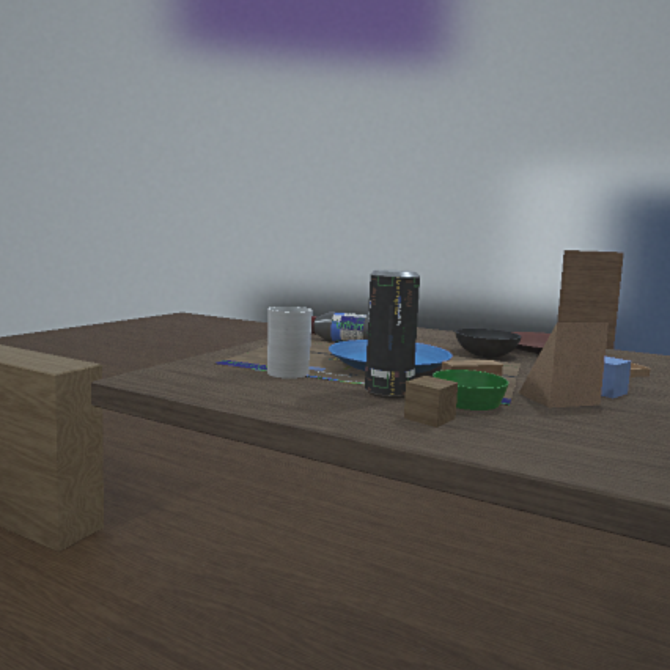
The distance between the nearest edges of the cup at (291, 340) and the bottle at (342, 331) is 18 cm.
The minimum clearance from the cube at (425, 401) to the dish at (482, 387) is 2 cm.
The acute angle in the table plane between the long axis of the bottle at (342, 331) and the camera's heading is 74 degrees.
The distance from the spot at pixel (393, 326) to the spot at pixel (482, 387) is 13 cm.
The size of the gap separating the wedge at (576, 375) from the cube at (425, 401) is 12 cm.
